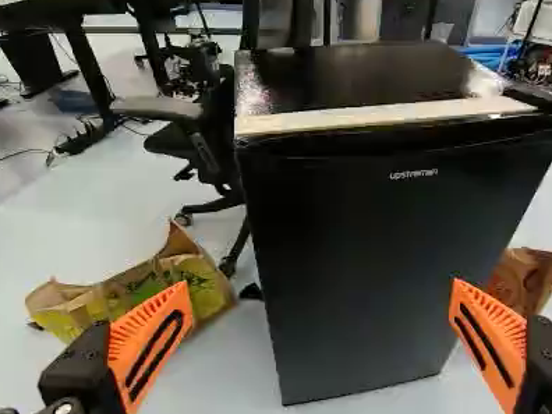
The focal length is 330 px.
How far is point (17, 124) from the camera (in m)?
2.29
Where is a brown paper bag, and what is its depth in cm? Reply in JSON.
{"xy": [63, 308], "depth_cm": 84.2}
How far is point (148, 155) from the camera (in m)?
1.92
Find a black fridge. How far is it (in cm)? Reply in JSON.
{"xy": [395, 161], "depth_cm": 43.5}
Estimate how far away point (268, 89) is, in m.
0.52
